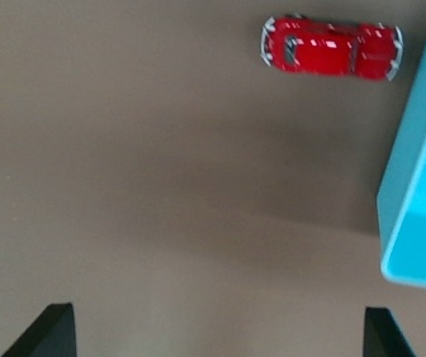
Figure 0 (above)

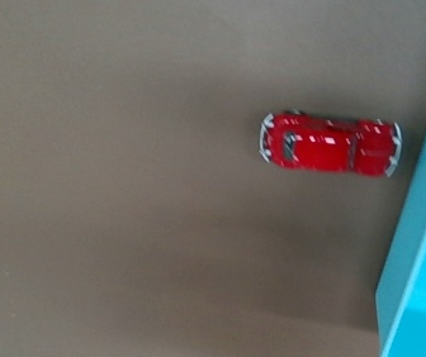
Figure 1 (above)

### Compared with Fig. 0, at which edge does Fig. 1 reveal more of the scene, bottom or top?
Top

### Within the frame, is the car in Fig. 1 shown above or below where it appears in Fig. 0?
Below

